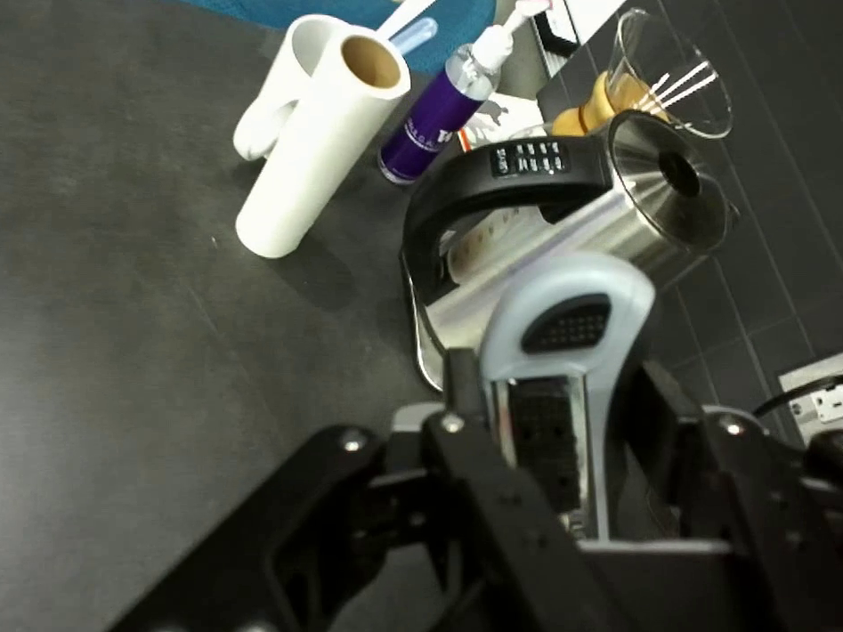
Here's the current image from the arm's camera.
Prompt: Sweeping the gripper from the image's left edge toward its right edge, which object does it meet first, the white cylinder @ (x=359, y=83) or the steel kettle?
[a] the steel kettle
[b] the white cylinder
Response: [b]

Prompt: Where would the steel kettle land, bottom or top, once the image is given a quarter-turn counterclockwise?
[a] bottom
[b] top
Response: [b]

